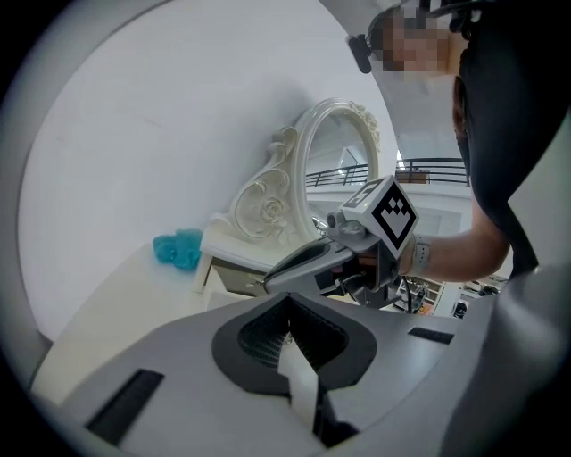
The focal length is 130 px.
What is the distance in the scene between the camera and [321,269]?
0.13 meters

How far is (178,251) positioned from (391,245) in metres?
0.33

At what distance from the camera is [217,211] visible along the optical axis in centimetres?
29.9

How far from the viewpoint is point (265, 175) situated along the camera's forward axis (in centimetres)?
31.1

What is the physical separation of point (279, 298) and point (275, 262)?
6.01 inches

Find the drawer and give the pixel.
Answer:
[224, 279]

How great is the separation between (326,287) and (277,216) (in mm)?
233

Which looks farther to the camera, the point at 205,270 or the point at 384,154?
the point at 384,154

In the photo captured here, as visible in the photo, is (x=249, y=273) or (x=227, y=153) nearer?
(x=249, y=273)

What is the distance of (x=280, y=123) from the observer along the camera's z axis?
1.126 ft

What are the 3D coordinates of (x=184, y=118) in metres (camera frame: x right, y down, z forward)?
(-0.236, -0.254, 0.214)

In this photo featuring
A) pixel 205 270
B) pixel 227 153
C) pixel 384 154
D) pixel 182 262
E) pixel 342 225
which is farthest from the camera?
pixel 384 154

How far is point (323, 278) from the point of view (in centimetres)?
13.1

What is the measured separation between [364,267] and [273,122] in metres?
0.42

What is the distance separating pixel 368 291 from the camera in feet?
0.46

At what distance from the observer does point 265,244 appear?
348mm

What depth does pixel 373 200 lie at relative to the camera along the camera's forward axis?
112mm

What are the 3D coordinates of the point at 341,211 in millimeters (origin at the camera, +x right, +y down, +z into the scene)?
(72, -21, 170)
